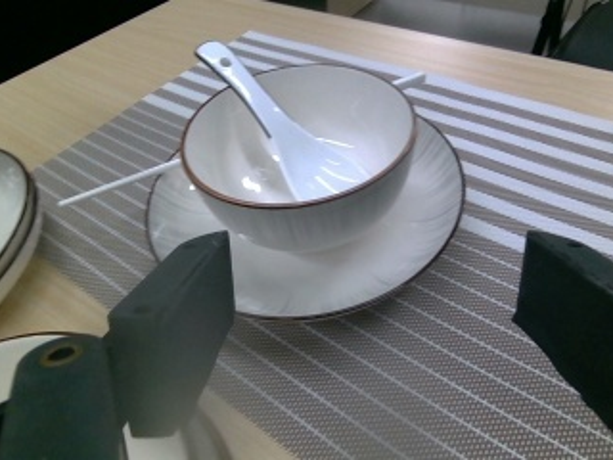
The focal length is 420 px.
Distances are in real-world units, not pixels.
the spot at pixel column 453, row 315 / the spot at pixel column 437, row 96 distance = 0.200m
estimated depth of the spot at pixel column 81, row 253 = 0.273m
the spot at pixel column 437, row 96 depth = 0.332m
